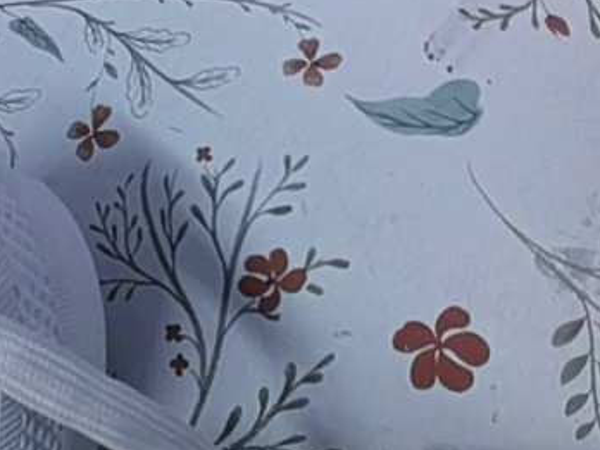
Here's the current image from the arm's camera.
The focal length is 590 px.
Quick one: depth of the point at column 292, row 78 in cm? 12.9cm
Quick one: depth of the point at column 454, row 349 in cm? 10.6cm
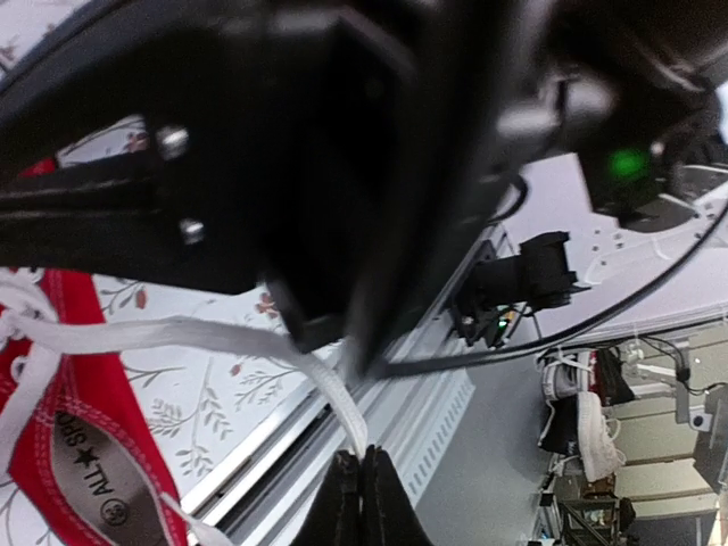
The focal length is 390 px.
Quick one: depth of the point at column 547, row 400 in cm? 68.6cm
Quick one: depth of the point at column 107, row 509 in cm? 12.2cm
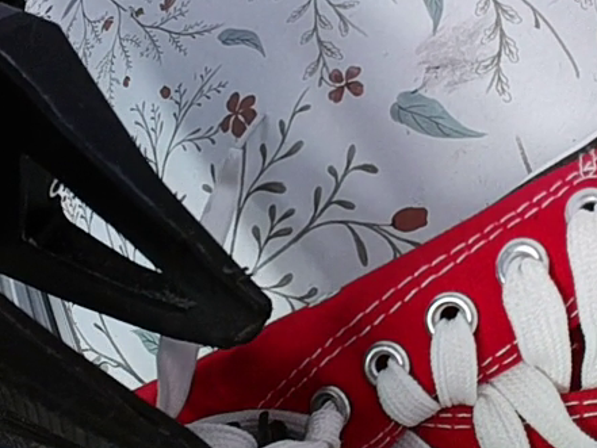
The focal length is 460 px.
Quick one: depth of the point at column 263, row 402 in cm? 9.8cm
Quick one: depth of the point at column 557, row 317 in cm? 7.0cm
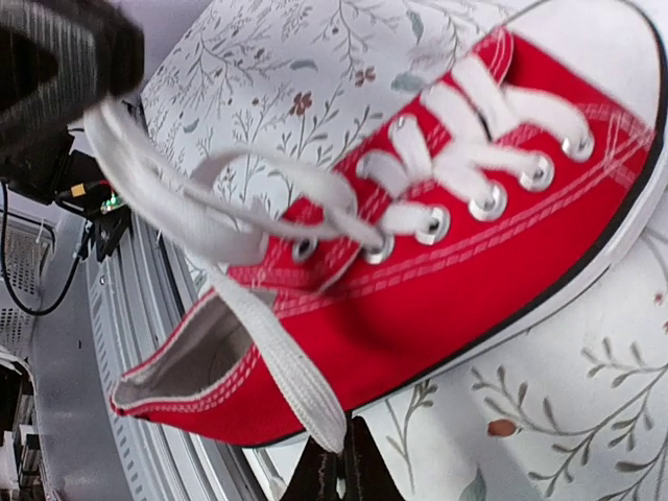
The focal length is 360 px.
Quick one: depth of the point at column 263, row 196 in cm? 20.6cm
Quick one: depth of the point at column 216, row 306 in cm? 12.4cm
